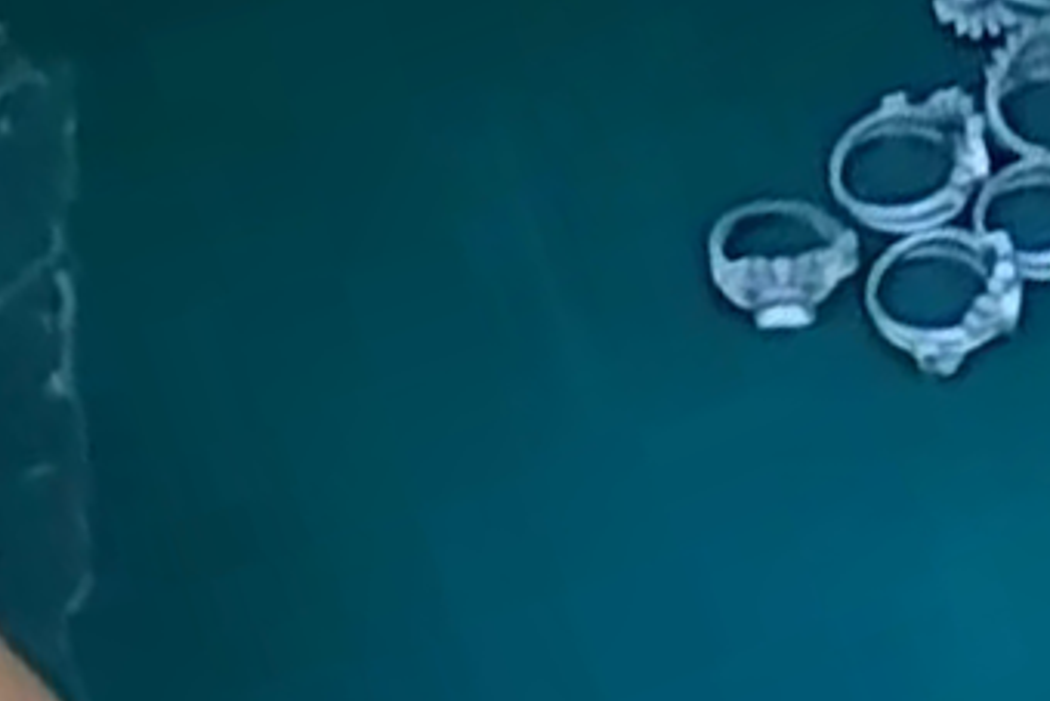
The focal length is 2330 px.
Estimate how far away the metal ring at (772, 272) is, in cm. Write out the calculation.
Edges: (705, 265), (860, 265)
True size ≈ 2.3 cm
Apparent size = 860 - 705 = 155 px
Depth = focal length × true size / apparent size = 2330 × 2.3 / 155 = 34.6 cm
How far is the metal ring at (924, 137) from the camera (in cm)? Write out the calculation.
Edges: (827, 162), (990, 161)
True size ≈ 2.5 cm
Apparent size = √((990 - 827)² + (162 - 161)²) = 163 px
Depth = focal length × true size / apparent size = 2330 × 2.5 / 163 = 35.7 cm
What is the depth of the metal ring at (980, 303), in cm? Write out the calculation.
Edges: (862, 301), (1023, 301)
True size ≈ 2.3 cm
Apparent size = 1023 - 862 = 161 px
Depth = focal length × true size / apparent size = 2330 × 2.3 / 161 = 33.3 cm
